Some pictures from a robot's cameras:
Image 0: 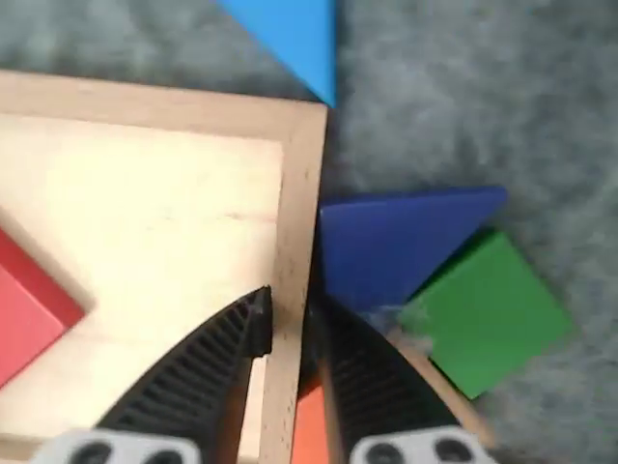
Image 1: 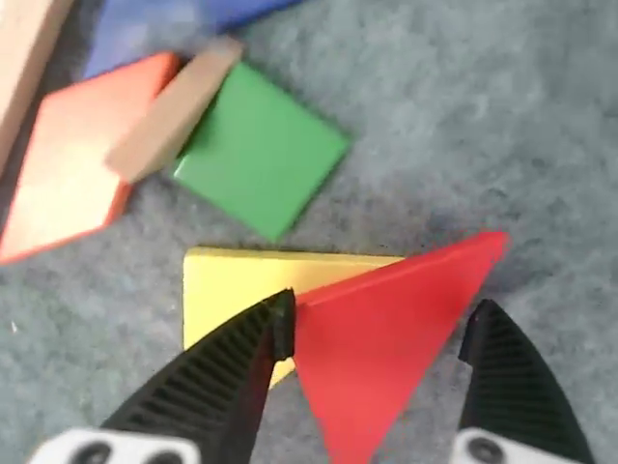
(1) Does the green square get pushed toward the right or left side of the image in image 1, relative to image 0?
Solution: left
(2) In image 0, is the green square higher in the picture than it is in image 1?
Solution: no
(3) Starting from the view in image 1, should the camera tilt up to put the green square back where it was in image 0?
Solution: yes
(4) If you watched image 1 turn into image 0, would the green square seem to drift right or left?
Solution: right
